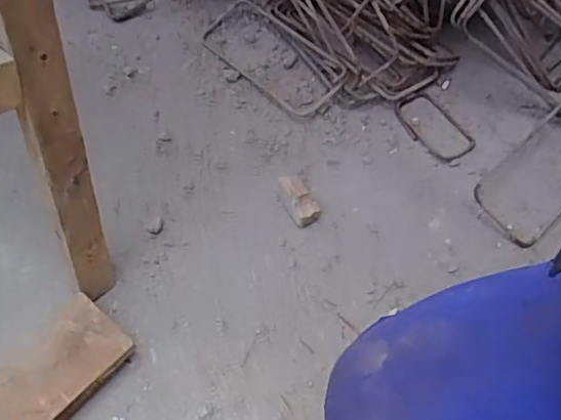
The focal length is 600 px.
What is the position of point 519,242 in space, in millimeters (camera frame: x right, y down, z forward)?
(348, 47, 854)

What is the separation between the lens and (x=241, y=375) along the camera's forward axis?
0.781 m

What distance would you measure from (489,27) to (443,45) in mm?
96

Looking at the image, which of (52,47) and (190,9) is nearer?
(52,47)

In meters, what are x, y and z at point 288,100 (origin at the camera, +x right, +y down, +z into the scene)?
(0.014, -0.187, 1.026)

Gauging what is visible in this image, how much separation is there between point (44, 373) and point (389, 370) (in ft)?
1.472

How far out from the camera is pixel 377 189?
3.017 feet

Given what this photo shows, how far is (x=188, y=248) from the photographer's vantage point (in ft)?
2.923

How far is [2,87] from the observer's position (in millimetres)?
591

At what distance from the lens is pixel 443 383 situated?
1.603 ft

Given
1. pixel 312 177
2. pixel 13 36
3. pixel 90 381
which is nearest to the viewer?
pixel 13 36

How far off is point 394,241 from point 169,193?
35.4cm

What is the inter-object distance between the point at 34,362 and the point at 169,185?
1.063 ft

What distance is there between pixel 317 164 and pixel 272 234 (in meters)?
0.145

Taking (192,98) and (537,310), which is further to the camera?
(192,98)

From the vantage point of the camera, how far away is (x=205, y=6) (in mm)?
1171

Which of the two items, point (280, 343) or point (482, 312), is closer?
point (482, 312)

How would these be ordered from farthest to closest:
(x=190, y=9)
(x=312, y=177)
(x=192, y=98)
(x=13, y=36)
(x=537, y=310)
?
(x=190, y=9) > (x=192, y=98) > (x=312, y=177) > (x=13, y=36) > (x=537, y=310)

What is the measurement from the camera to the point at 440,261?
2.732 ft

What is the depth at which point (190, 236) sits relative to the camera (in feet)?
2.956

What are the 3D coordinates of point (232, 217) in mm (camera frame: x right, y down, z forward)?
(-72, 12, 910)

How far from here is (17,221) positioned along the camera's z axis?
3.043ft

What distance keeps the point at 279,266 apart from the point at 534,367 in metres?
0.456
